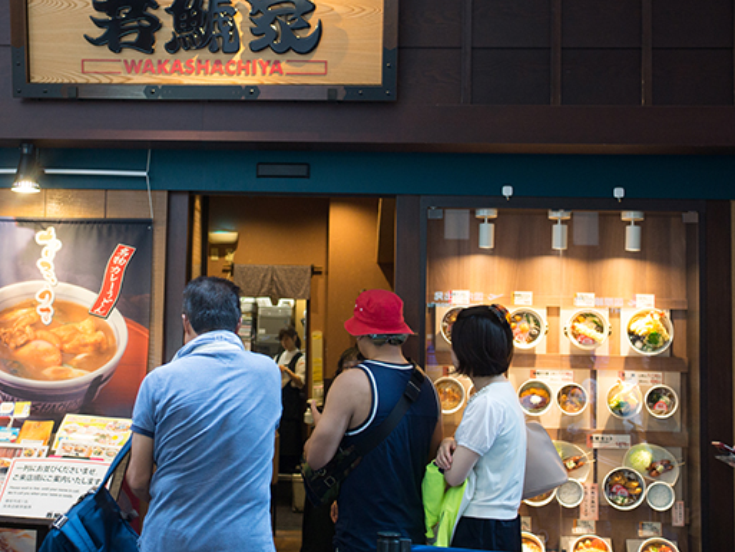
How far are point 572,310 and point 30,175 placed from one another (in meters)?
3.02

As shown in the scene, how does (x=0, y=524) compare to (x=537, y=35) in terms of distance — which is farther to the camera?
(x=537, y=35)

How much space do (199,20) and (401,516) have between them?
99.6 inches

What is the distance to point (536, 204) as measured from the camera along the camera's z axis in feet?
13.4

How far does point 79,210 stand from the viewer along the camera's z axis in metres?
3.95

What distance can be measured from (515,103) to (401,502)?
2.10 meters

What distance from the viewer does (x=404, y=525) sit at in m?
2.91

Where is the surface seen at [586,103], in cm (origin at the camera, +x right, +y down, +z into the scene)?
(111, -88, 391)

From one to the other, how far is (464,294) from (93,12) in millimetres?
2453

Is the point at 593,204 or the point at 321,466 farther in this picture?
the point at 593,204

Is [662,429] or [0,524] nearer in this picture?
[0,524]

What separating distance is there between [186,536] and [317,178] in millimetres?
2131

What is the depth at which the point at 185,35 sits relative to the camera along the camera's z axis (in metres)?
3.69

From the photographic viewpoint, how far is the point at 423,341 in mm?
4024

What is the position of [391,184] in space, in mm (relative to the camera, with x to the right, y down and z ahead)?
(127, -494, 4037)

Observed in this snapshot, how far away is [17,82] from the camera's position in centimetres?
366

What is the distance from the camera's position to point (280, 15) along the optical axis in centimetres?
369

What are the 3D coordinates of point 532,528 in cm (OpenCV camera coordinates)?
(89, 138, 423)

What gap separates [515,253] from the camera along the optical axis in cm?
424

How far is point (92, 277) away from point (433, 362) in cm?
189

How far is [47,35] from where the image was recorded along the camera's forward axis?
3664 mm
